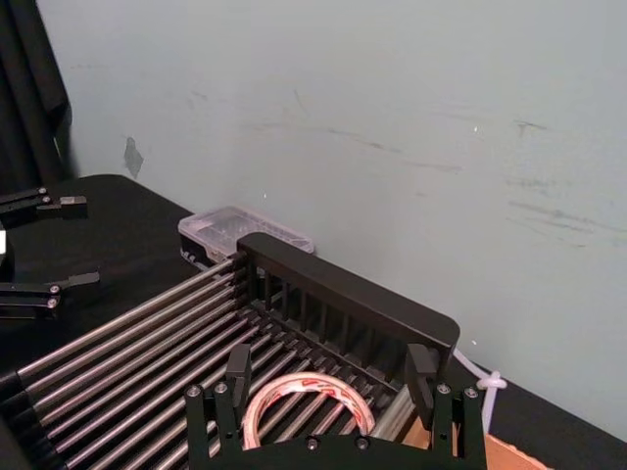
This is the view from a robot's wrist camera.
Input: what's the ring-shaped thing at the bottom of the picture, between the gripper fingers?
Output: a roll of tape
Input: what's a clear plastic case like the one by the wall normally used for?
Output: storing small items
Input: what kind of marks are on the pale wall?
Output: dark scuffs and scratches
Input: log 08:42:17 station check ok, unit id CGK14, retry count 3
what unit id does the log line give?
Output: CGK14
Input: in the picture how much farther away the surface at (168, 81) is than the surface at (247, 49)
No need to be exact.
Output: 0.12 m
